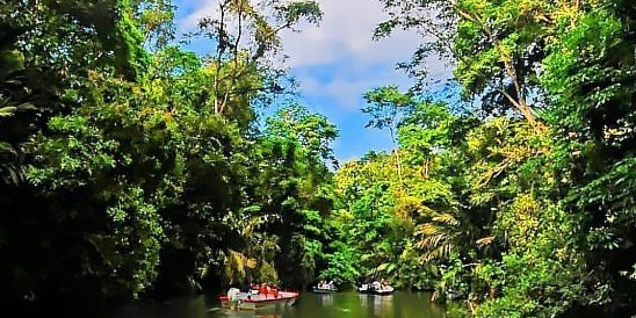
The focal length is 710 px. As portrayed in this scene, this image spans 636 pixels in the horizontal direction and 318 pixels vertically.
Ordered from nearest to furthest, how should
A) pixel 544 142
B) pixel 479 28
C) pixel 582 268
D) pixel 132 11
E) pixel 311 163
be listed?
pixel 582 268
pixel 544 142
pixel 479 28
pixel 132 11
pixel 311 163

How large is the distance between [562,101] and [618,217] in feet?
8.56

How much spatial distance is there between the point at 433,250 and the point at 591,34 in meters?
20.4

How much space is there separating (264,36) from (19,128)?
17.1 metres

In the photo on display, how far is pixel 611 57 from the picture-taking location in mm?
12258

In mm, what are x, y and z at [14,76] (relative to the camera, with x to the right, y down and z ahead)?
(-7196, -1965, 17001)

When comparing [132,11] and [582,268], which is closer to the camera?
[582,268]

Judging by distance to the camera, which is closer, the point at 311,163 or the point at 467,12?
the point at 467,12

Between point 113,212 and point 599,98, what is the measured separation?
1254 cm

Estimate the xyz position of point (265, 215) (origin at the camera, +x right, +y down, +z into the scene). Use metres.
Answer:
(-2.84, 3.03, 38.04)

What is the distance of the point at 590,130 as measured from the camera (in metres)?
12.8

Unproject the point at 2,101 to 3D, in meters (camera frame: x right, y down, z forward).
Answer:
(-7.05, -1.28, 16.03)

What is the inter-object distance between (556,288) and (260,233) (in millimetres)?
21466

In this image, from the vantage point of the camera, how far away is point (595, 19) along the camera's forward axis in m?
12.6

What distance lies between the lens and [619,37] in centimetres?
1196

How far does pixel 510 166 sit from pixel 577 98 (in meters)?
9.59

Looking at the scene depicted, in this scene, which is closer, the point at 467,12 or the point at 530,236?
the point at 530,236

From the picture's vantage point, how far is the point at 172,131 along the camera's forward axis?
2222 cm

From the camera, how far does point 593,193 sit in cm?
1220

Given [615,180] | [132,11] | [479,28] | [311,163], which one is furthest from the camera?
[311,163]

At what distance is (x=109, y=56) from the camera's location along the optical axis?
21863mm

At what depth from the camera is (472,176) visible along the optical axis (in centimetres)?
2468

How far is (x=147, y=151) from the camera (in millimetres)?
21395
